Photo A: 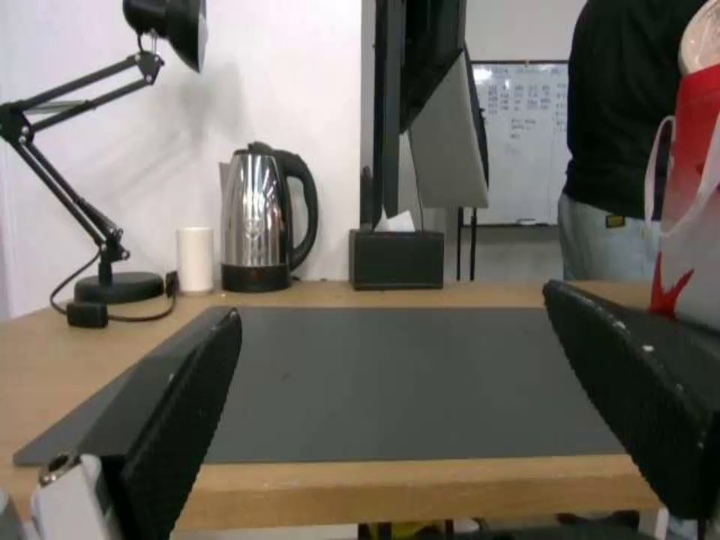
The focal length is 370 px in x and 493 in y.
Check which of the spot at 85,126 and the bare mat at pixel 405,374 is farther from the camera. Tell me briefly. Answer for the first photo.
The spot at 85,126 is deeper.
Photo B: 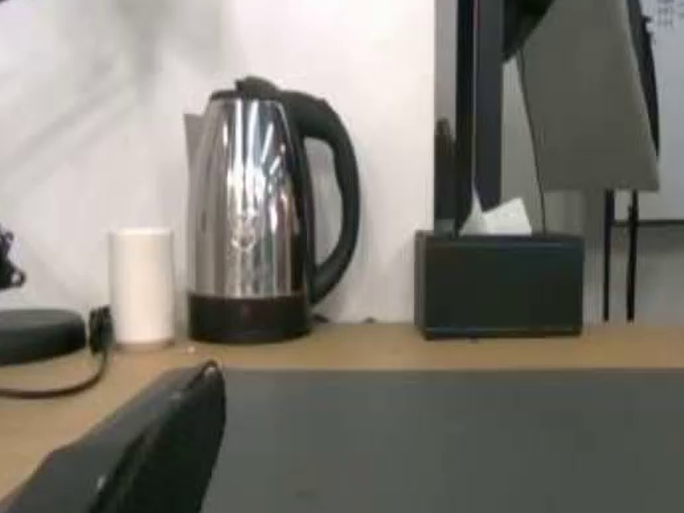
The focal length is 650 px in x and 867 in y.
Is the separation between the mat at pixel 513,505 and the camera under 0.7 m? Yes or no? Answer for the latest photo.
yes
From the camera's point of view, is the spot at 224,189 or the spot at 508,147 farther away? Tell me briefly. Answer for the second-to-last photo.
That's the spot at 508,147.
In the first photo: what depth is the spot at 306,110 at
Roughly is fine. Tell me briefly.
It's roughly 0.84 m from the lens.
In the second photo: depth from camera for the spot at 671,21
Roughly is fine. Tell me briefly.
I'd say 2.59 m.
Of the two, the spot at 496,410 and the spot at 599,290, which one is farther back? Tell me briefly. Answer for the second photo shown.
The more distant is the spot at 599,290.
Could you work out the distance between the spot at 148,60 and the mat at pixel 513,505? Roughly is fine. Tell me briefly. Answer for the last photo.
Somewhere around 0.72 m.
